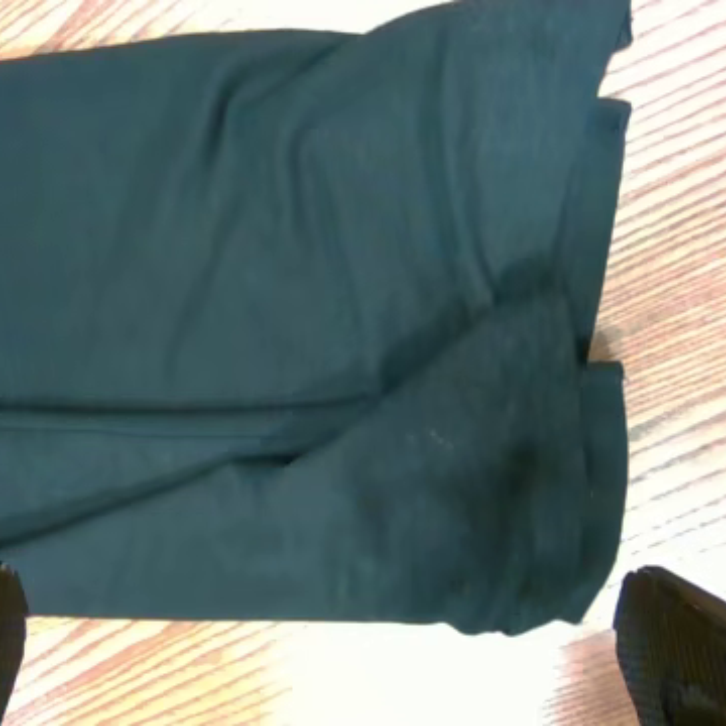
Operator: Is the black fabric at (138, 331) at a distance of less than 0.17 m from the tips of the gripper fingers?
Robot: no
